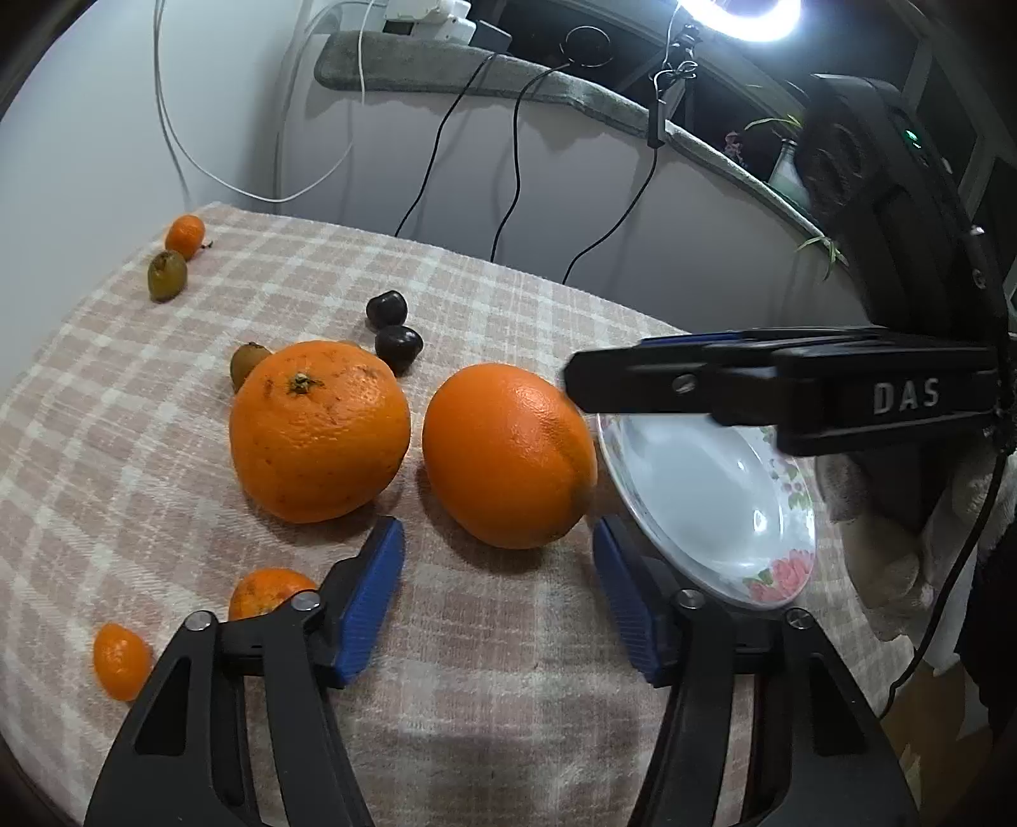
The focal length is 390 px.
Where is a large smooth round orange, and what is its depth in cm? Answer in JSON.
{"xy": [510, 460], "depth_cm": 12.7}
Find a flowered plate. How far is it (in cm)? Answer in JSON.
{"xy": [725, 506], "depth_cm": 21.8}
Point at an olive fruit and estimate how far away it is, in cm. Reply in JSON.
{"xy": [386, 308], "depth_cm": 21.7}
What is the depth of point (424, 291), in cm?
26.5
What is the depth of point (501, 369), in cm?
14.8
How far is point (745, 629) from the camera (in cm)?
6.3
